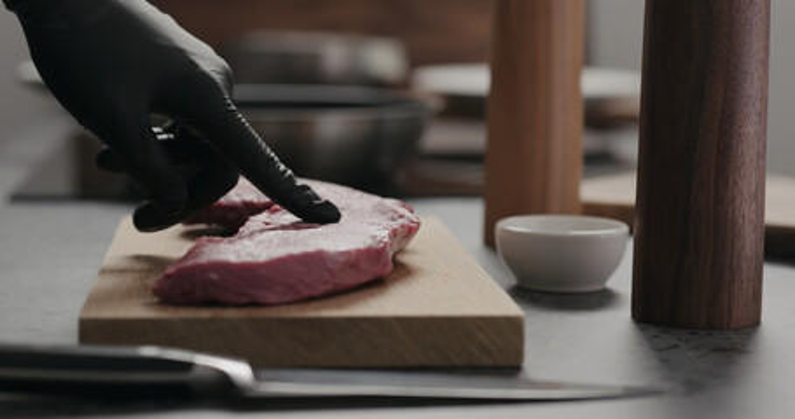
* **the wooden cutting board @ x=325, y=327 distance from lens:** 101.2cm.
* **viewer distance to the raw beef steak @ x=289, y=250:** 104.8cm.
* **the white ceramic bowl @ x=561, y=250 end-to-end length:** 8.4cm.
